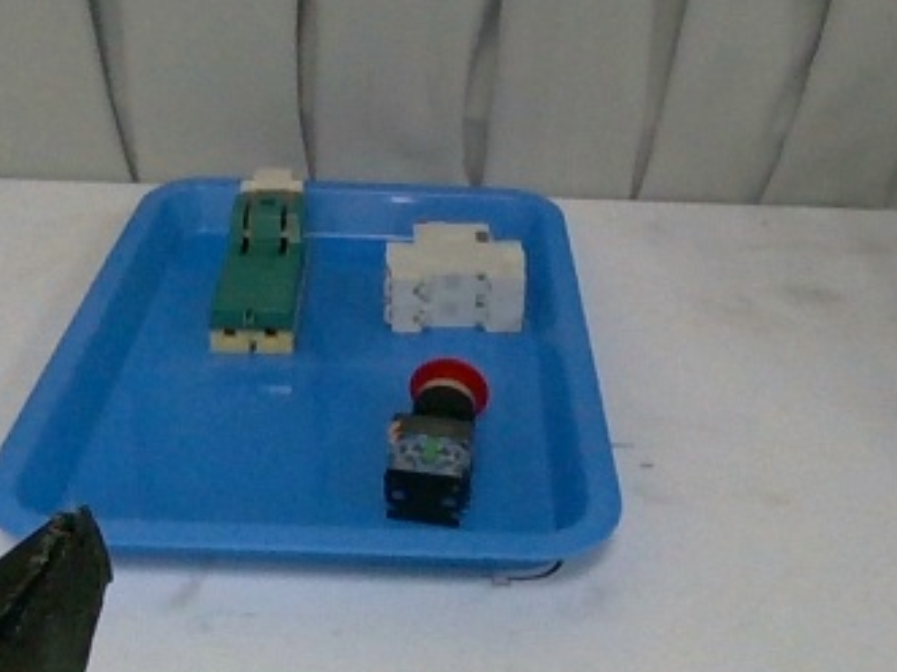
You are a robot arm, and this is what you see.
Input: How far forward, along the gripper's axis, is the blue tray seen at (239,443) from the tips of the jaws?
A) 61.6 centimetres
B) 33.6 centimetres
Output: B
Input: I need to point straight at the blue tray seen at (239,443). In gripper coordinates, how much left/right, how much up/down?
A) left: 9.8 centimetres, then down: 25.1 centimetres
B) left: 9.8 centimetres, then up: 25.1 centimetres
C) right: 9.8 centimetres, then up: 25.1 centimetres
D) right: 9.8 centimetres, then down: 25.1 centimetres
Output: A
